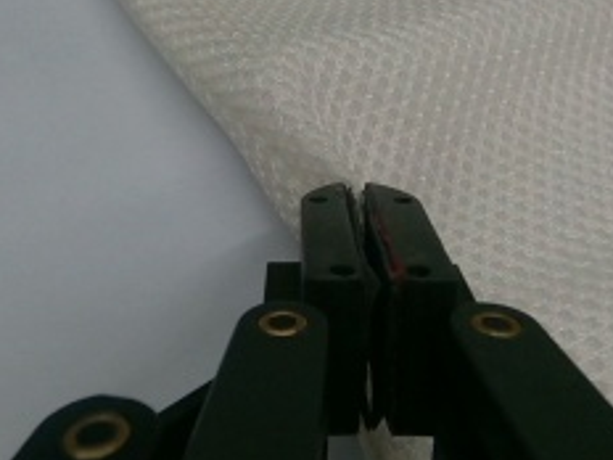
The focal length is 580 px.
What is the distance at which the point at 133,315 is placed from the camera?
0.124m

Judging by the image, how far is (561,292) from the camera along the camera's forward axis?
11.2cm

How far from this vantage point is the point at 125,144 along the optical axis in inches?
5.78

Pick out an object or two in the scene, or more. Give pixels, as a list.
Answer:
- mesh bag (532,83)

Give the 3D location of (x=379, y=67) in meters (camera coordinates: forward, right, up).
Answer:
(0.149, 0.019, 0.043)

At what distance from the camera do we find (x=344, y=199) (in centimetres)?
10.0

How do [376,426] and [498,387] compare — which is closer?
[498,387]

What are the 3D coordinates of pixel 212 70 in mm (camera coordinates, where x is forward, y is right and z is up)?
(145, -24, 41)

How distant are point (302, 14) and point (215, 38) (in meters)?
0.029

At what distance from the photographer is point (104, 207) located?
0.137 metres

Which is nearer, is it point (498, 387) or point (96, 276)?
point (498, 387)

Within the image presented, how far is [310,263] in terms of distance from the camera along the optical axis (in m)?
0.081

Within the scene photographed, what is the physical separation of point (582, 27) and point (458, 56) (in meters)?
0.043

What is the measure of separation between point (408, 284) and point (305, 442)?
29 millimetres

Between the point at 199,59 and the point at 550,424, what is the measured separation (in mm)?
124

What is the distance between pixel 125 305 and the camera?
0.126 m

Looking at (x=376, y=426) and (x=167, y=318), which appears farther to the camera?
(x=167, y=318)

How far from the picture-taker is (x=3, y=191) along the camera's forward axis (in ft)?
0.449
